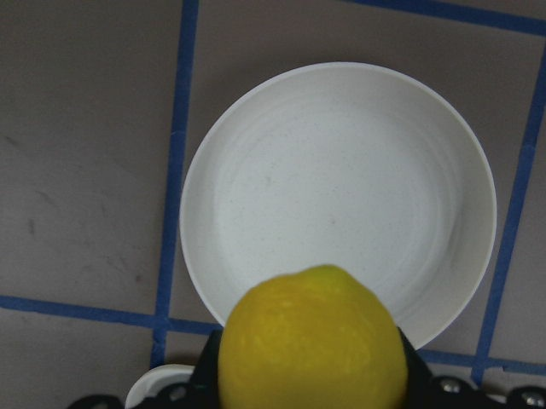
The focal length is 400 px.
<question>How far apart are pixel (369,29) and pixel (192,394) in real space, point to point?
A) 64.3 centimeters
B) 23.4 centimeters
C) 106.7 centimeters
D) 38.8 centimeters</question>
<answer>B</answer>
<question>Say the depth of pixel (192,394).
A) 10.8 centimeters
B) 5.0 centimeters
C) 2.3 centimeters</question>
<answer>A</answer>
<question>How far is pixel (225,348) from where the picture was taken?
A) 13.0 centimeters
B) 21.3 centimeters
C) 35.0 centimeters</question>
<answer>A</answer>
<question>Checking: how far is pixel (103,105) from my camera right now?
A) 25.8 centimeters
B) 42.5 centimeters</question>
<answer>A</answer>
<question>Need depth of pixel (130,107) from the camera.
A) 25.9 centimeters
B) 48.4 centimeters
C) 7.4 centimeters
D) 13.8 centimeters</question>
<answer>A</answer>
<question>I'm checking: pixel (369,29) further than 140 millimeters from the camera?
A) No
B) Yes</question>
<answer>B</answer>
